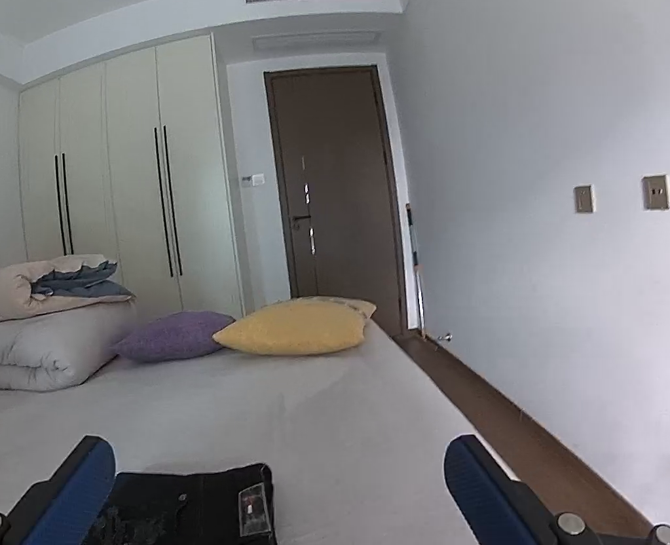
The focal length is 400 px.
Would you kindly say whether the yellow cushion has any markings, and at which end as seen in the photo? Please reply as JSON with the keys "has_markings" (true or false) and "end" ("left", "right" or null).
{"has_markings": true, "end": "right"}
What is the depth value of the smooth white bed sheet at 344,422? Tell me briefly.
Maybe 0.68 m.
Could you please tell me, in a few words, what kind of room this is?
A bedroom
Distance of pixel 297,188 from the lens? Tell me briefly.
Close to 3.26 m.
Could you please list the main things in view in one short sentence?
There is a bed with folded bedding, a purple cushion, a yellow cushion and a black item on it, with a wardrobe, a brown door and wall plates beyond.
